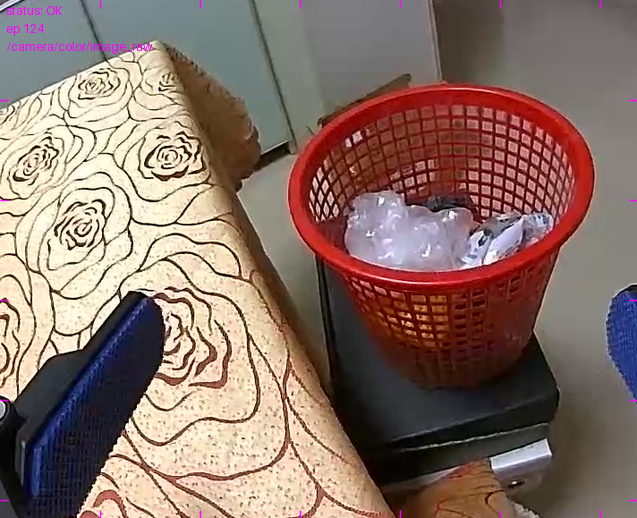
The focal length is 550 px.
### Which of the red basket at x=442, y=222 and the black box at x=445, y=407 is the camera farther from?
the black box

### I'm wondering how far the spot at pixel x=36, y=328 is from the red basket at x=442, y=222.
approx. 281 mm

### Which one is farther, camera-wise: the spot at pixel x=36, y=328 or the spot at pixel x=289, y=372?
the spot at pixel x=36, y=328

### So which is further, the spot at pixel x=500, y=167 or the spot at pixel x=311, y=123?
the spot at pixel x=311, y=123

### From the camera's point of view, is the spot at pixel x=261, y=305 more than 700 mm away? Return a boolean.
false

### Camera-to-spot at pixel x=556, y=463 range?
approx. 800 mm

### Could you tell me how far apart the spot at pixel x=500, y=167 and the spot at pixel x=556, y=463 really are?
approx. 599 mm

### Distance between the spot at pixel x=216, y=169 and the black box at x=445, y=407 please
approx. 264 mm

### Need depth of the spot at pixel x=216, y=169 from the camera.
approx. 420 mm

